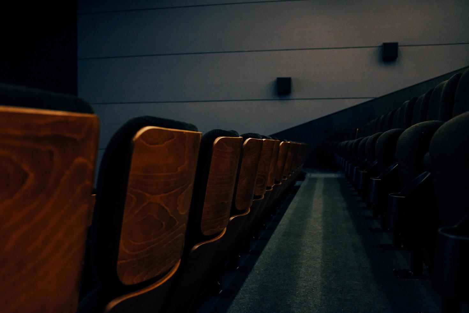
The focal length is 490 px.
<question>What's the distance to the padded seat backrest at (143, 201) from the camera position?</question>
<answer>Roughly 176.1 centimeters from the viewpoint.</answer>
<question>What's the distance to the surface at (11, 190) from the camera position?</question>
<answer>Roughly 131.6 centimeters from the viewpoint.</answer>
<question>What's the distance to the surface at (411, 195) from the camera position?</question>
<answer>Roughly 246.6 centimeters from the viewpoint.</answer>
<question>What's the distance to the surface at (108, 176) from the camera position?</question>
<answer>Roughly 169.2 centimeters from the viewpoint.</answer>
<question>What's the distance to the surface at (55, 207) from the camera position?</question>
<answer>Roughly 139.8 centimeters from the viewpoint.</answer>
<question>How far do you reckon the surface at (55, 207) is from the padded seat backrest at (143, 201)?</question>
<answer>I'd say 40.6 centimeters.</answer>
